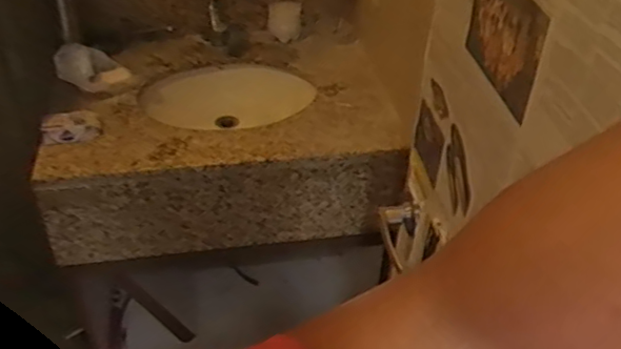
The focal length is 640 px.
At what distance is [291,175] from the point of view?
131.7 cm

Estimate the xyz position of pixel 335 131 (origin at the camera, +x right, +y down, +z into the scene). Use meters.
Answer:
(0.054, -0.093, 1.393)

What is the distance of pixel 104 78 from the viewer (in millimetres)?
1350

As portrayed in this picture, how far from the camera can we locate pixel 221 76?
155.1 centimetres

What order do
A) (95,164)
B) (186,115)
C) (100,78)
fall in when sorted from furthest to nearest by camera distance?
1. (186,115)
2. (100,78)
3. (95,164)

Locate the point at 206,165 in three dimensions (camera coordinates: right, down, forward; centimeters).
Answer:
(-20.5, -1.8, 125.8)

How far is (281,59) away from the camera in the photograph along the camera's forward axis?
1.570 metres

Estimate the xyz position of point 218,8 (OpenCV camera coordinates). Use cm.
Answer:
(-22.0, -39.7, 152.1)

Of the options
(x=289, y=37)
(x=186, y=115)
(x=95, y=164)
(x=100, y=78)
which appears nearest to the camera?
(x=95, y=164)

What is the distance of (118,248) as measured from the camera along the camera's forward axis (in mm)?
1339

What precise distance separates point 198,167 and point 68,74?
0.372 metres

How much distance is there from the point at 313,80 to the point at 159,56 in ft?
1.206

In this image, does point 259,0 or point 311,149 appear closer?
point 311,149

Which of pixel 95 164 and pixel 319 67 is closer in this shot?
pixel 95 164

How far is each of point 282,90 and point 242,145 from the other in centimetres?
34.1

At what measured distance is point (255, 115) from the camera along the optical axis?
1619 millimetres

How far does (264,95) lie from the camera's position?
62.70 inches

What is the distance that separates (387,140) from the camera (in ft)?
4.584

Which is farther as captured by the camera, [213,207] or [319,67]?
[319,67]

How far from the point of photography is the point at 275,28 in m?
1.649

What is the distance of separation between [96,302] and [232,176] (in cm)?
74.7

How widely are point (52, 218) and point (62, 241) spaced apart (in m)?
0.066

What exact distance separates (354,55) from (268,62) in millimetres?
216
